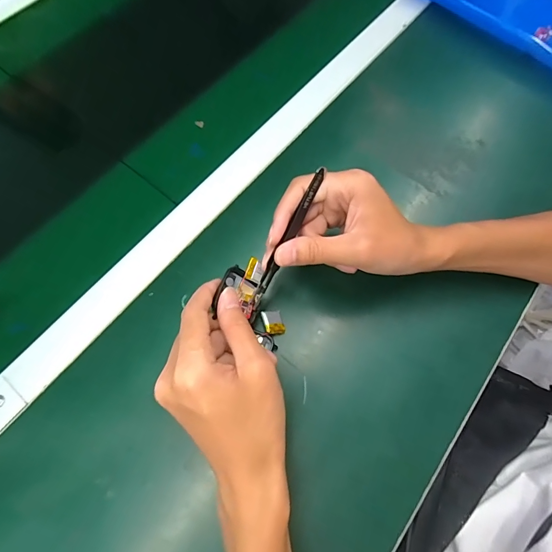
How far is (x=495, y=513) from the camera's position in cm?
37.6

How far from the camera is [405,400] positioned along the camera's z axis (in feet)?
1.056

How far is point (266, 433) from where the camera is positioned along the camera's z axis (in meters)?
0.235

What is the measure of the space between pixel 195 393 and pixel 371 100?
0.373m

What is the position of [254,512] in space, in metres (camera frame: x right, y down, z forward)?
(-0.013, 0.141, 0.223)

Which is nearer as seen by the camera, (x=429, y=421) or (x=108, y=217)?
(x=429, y=421)

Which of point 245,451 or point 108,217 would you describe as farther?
point 108,217

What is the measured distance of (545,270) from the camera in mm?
321

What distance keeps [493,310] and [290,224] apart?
21.7 centimetres

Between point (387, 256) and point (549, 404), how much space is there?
331 mm

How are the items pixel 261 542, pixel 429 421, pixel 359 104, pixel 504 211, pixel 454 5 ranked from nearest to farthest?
pixel 261 542 → pixel 429 421 → pixel 504 211 → pixel 359 104 → pixel 454 5

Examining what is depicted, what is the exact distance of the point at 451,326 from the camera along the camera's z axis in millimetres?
340

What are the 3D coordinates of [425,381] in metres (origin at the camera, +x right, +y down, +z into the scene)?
(0.135, 0.094, 0.328)

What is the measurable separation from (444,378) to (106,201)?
15.35 inches

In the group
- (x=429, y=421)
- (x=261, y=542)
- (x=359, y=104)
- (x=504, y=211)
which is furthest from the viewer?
(x=359, y=104)

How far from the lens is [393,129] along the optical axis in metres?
0.413

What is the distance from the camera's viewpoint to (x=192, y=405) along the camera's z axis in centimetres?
22.5

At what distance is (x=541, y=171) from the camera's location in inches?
15.40

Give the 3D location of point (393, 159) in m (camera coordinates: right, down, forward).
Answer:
(0.132, -0.131, 0.397)

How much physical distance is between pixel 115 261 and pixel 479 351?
1.221 feet

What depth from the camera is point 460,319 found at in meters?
0.340

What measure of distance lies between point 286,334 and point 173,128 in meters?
0.282

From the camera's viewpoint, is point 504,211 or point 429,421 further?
point 504,211
